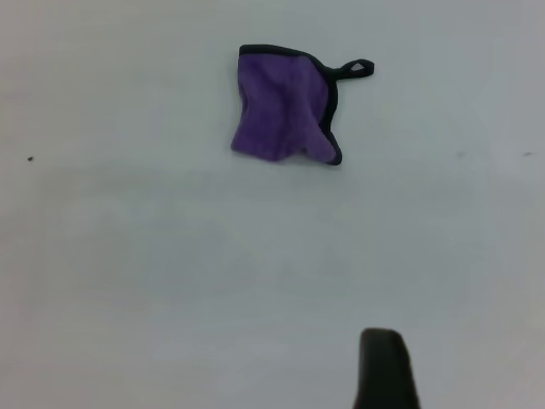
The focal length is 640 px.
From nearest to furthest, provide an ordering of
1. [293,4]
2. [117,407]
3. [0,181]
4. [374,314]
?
[117,407]
[374,314]
[0,181]
[293,4]

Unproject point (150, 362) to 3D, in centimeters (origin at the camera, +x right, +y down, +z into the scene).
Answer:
(-8.8, 11.5, 47.3)

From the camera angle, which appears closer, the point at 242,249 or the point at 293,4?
the point at 242,249

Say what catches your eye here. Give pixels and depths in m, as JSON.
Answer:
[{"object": "rag", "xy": [286, 119], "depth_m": 0.568}]

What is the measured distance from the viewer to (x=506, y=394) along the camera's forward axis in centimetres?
46.7

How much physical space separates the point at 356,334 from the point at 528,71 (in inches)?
12.34

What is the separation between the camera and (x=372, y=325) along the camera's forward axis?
1.607 feet

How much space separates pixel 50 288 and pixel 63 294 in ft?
0.039

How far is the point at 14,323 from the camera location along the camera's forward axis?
0.485 metres

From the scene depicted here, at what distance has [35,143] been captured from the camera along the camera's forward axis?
563mm

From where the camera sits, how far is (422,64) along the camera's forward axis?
61.6 cm

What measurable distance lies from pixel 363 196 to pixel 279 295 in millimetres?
115

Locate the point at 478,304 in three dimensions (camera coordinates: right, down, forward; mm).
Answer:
(158, 77, 499)

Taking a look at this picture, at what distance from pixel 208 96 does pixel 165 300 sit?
7.84 inches

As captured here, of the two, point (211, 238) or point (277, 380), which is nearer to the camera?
point (277, 380)

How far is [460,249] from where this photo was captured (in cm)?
52.2

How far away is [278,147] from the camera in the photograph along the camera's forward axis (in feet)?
1.815

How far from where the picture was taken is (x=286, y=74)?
1.917 feet
